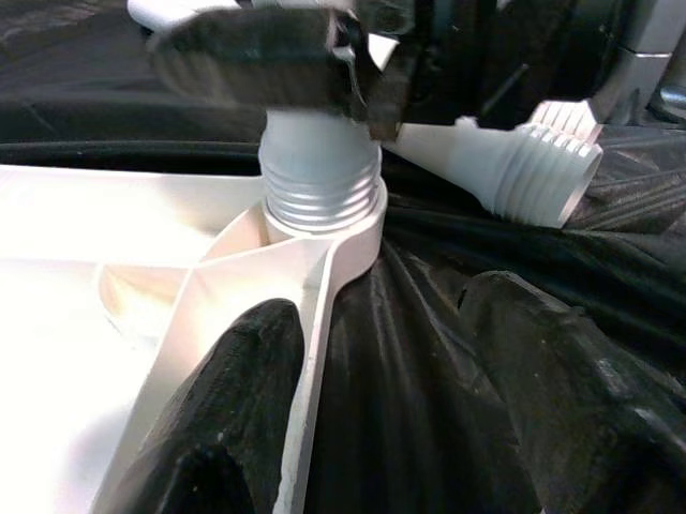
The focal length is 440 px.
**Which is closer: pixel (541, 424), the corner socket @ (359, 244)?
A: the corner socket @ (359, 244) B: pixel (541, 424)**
B

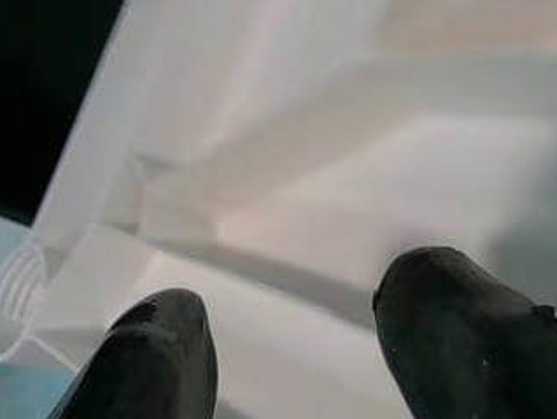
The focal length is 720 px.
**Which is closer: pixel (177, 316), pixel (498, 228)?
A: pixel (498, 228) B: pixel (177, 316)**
B

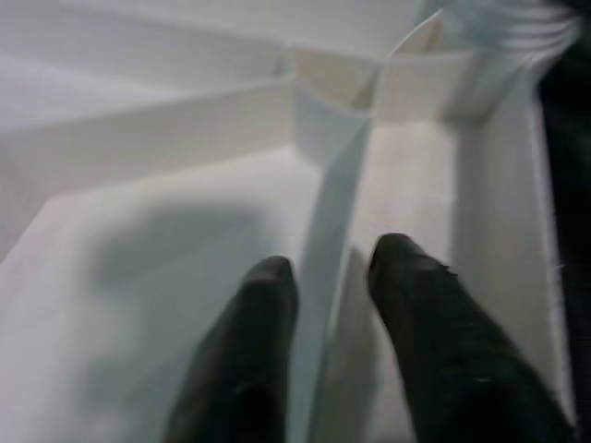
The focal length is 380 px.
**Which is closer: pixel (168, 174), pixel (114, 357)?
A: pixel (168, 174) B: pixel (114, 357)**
B

